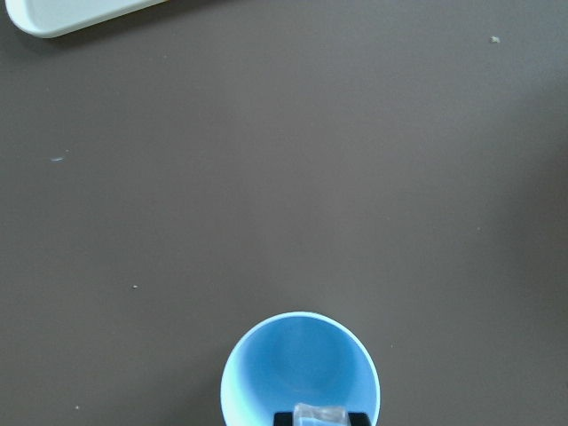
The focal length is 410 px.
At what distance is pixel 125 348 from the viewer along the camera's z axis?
29.1 centimetres

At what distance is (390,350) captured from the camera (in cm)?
27.3

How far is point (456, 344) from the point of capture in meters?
0.269

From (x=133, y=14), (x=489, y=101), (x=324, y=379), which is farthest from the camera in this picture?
(x=133, y=14)

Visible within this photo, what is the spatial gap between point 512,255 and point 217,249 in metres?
0.199

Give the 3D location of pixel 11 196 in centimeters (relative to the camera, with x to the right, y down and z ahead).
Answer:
(-20.9, -1.2, 31.3)

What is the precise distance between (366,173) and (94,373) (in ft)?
0.785

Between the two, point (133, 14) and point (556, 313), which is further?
point (133, 14)

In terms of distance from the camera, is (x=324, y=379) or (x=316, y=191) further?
(x=316, y=191)

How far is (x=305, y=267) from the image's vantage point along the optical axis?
0.932 feet

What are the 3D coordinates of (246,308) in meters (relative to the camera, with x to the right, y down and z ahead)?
(-0.027, 0.067, 0.285)

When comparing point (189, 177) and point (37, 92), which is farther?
point (37, 92)

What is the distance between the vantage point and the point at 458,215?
0.278 m

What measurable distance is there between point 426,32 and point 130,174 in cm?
23.9

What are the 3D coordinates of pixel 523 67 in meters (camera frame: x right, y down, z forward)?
(0.166, -0.101, 0.285)

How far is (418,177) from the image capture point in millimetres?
283

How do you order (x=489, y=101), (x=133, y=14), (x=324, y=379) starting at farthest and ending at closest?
1. (x=133, y=14)
2. (x=489, y=101)
3. (x=324, y=379)

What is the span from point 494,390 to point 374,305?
0.302ft

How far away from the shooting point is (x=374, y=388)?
0.198 m

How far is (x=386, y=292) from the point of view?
0.908 feet

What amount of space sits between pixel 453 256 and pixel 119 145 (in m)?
0.253

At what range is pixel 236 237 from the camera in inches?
11.47

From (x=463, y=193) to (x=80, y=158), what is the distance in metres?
0.279
